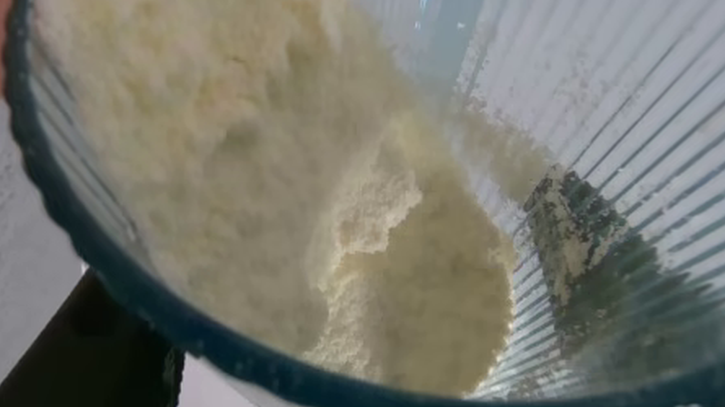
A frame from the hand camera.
Compute the norm of the vector from the point at (x=36, y=251) to the point at (x=13, y=261). In inches, please. Roughly is fine.
1

Compute the norm of the vector from the point at (x=5, y=186) to the point at (x=7, y=358). In inches, please. Roughly is fine.
9

How far away does the point at (x=5, y=186) sit from the point where this was shot? In inches, please. Roughly is fine.
11

Please identify which of the point at (x=13, y=261) and the point at (x=18, y=171) is nearest the camera.
point at (x=18, y=171)

